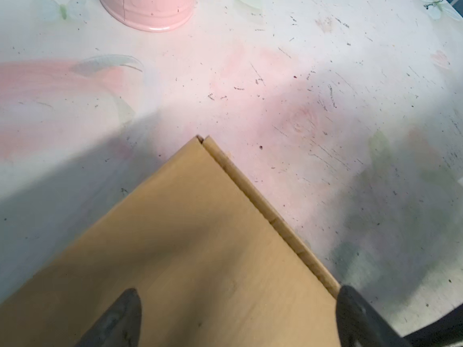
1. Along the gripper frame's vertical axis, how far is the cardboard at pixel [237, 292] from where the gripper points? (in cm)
2.3 cm down
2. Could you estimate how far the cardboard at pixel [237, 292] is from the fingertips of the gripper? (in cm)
3.0 cm
